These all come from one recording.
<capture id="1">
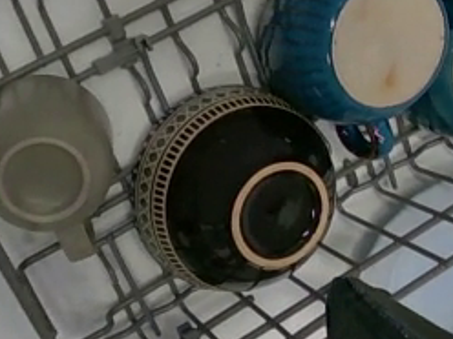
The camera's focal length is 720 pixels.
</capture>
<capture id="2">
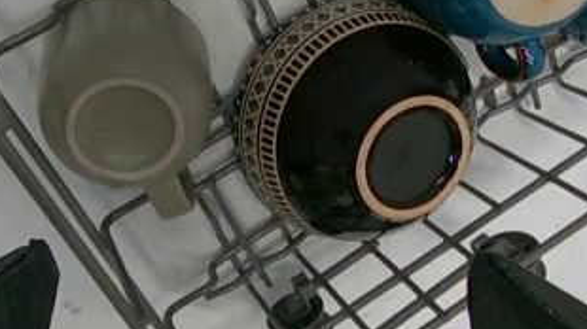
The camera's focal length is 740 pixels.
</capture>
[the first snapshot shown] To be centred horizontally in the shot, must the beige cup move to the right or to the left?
right
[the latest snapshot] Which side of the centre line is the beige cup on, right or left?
left
